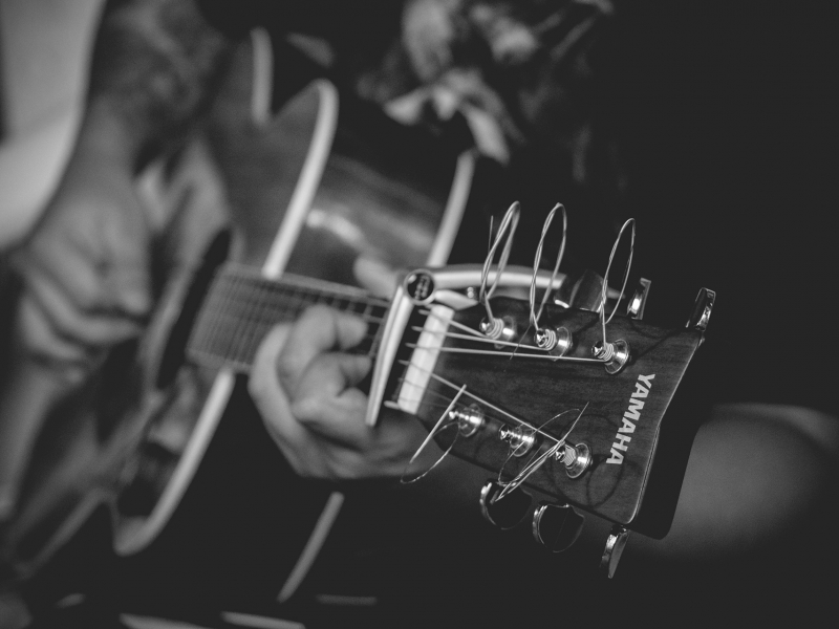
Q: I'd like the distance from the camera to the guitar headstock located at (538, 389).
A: 376 mm
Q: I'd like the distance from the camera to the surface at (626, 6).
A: 548 mm
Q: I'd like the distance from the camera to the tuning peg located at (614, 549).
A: 314 mm
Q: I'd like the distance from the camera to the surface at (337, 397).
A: 458 mm
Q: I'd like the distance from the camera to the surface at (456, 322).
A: 417 mm
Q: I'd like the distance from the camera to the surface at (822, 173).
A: 474 mm
